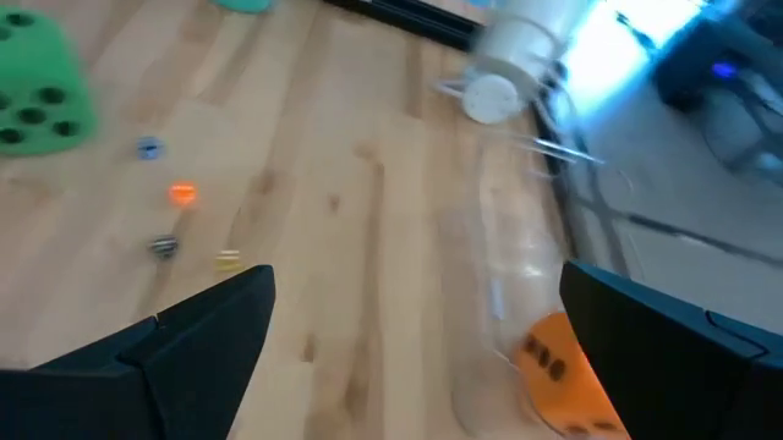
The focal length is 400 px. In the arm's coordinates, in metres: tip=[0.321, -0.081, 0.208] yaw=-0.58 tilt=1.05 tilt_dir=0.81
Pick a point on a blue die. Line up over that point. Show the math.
Blue die: at (148, 146)
Where the gripper would land: (311, 430)
Gap right in the picture ≈ -0.172 m
Gap up in the picture ≈ 0.210 m
Picture right, in the arm's axes = (cos(yaw), sin(yaw)) = (cos(-0.58), sin(-0.58)) = (0.836, -0.548)
Picture up, in the arm's axes = (-sin(yaw), cos(yaw)) = (0.548, 0.836)
Move = gap right * picture right + gap up * picture up = -0.172 * (0.836, -0.548) + 0.210 * (0.548, 0.836) = (-0.029, 0.270) m
New position = tip + move = (0.321, -0.081) + (-0.029, 0.270) = (0.292, 0.189) m
Length of the move = sqrt((-0.029)^2 + 0.270^2) = 0.272 m
Lined up before moving (within 0.02 m)? 0.272 >= 0.02, so no
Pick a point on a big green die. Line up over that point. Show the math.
Big green die: at (47, 115)
Where the gripper would land: (311, 430)
Gap right in the picture ≈ -0.231 m
Gap up in the picture ≈ 0.190 m
Picture right, in the arm's axes = (cos(yaw), sin(yaw)) = (cos(-0.58), sin(-0.58)) = (0.836, -0.548)
Picture up, in the arm's axes = (-sin(yaw), cos(yaw)) = (0.548, 0.836)
Move = gap right * picture right + gap up * picture up = -0.231 * (0.836, -0.548) + 0.190 * (0.548, 0.836) = (-0.089, 0.285) m
New position = tip + move = (0.321, -0.081) + (-0.089, 0.285) = (0.232, 0.204) m
Length of the move = sqrt((-0.089)^2 + 0.285^2) = 0.299 m
Lined up before moving (within 0.02 m)? 0.299 >= 0.02, so no
